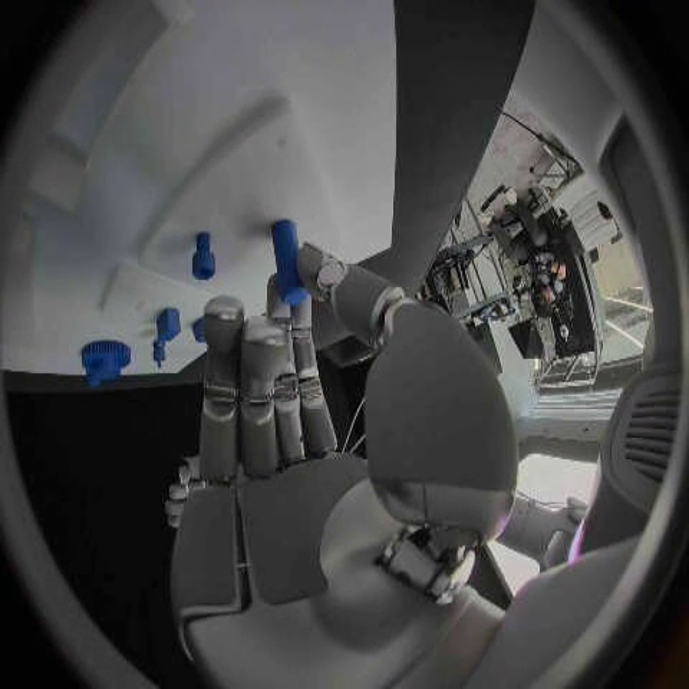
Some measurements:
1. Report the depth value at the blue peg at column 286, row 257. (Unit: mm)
Approximately 107 millimeters.
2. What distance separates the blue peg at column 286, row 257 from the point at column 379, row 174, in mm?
Just about 76 millimeters.
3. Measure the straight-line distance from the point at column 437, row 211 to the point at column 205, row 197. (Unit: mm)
roughly 204 millimeters
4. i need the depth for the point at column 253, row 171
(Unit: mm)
About 74 millimeters.
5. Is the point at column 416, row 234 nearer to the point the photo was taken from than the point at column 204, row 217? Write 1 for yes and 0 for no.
0
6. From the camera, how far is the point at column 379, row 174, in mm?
108 millimeters from the camera.
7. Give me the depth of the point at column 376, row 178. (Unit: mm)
It's roughly 111 millimeters from the lens.
